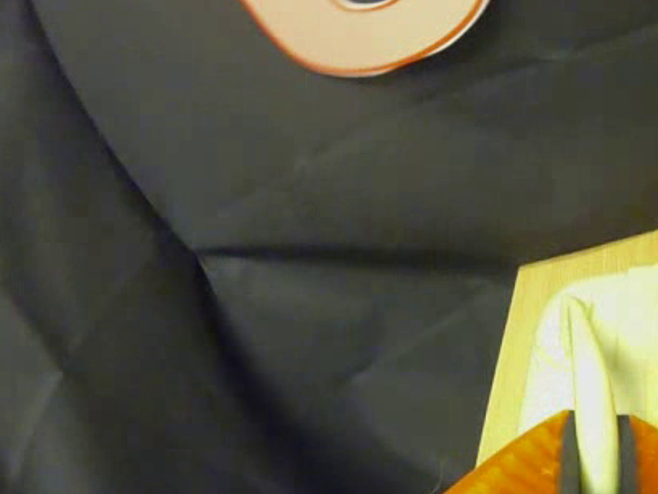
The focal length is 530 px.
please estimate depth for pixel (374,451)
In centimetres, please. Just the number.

98.2

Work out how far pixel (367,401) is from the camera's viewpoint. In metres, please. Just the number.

0.936

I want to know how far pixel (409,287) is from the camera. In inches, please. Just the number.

31.9

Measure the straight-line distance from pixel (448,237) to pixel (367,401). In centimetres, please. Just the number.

42.6

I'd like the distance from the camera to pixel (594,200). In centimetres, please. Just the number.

56.0

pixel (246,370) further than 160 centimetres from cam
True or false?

false

